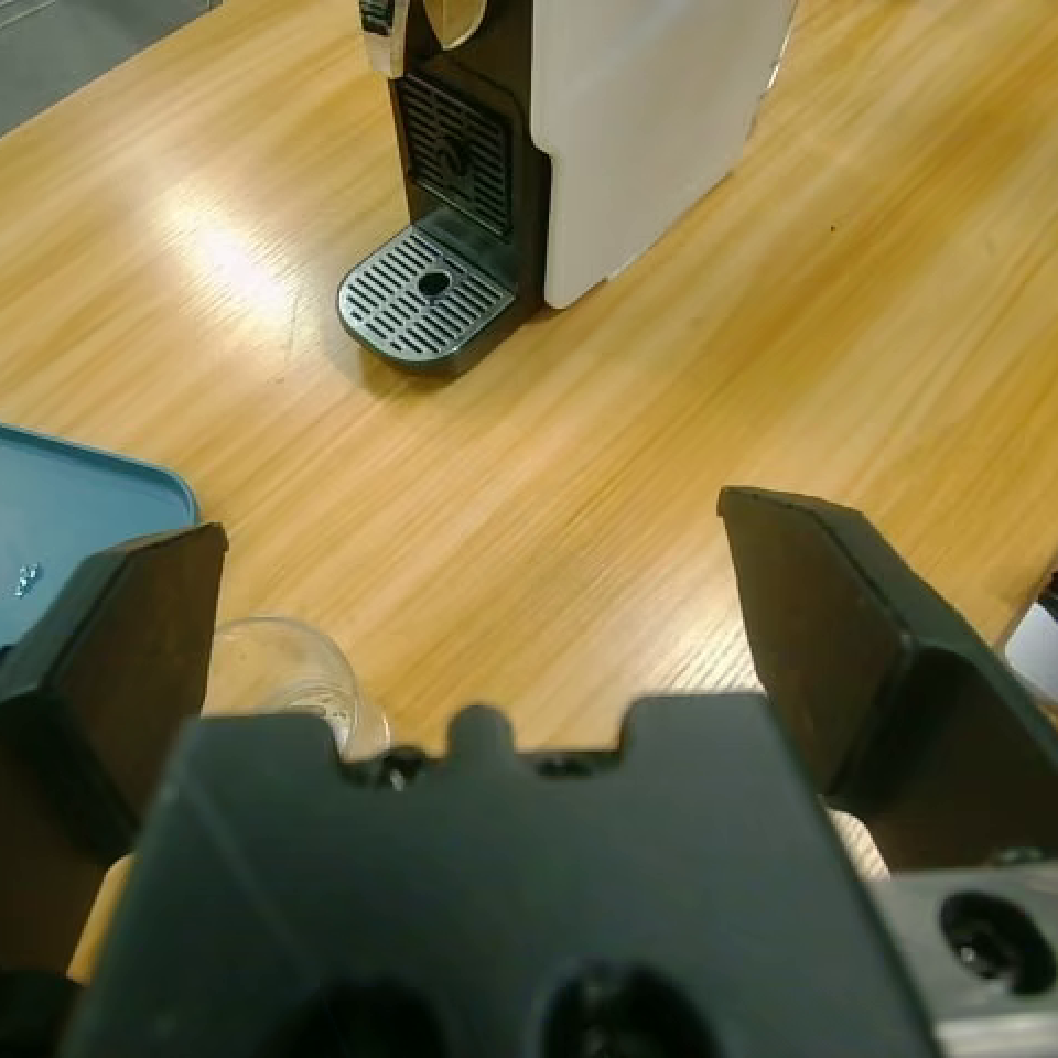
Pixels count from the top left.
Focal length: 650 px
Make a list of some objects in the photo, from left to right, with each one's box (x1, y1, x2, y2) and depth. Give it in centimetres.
- coffee machine: [337, 0, 794, 375]; 27.4 cm
- black metal device: [337, 0, 551, 375]; 36.1 cm

